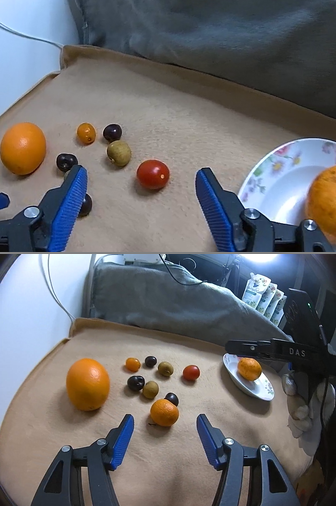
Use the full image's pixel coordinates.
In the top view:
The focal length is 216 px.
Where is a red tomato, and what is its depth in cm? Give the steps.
Location: (153, 174)
Endpoints: (136, 173), (169, 176)
Apparent size = sqrt((169 - 136)**2 + (176 - 173)**2) = 33 px
Actual size ~ 3.3 cm
Distance from the camera = focal length * actual size / apparent size = 216 * 3.3 / 33 = 21.6 cm
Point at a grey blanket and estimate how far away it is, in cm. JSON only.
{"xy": [242, 0], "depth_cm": 17.8}
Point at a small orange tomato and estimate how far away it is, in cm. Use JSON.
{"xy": [86, 133], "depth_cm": 27.0}
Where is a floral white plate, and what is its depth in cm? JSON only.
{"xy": [277, 174], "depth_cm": 16.7}
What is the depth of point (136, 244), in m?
0.179
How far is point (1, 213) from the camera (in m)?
0.226
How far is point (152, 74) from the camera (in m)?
0.330
